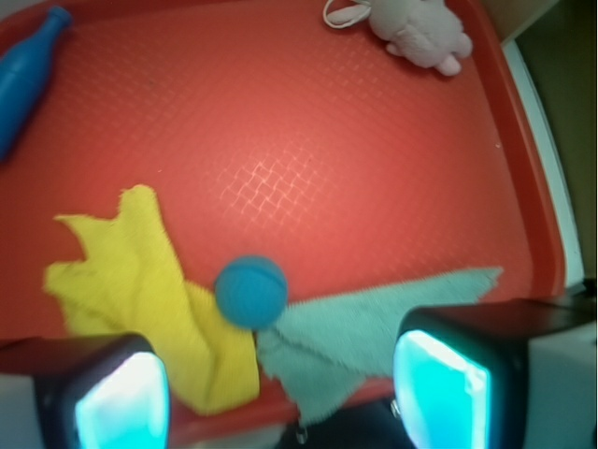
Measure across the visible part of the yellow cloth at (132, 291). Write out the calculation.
Physical size ≈ 14.7 cm
Opposite edges: (80, 215), (215, 412)
Apparent size = √((215 - 80)² + (412 - 215)²) = 239 px
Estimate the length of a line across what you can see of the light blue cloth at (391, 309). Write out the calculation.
Physical size ≈ 13.9 cm
Opposite edges: (278, 379), (454, 271)
Apparent size = √((454 - 278)² + (379 - 271)²) = 206 px
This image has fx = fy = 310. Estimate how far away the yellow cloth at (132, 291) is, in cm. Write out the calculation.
Distance from the camera = focal length · physical size / apparent size = 310 · 14.7 / 239 = 19.1 cm
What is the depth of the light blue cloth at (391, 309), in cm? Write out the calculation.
Distance from the camera = focal length · physical size / apparent size = 310 · 13.9 / 206 = 20.9 cm
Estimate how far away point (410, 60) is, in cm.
22.6
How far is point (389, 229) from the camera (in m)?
0.216
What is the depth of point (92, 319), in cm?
17.9
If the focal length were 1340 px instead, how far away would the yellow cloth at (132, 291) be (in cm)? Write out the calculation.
Distance from the camera = focal length · physical size / apparent size = 1340 · 14.7 / 239 = 82.4 cm
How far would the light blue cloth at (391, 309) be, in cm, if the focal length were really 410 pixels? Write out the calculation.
Distance from the camera = focal length · physical size / apparent size = 410 · 13.9 / 206 = 27.7 cm
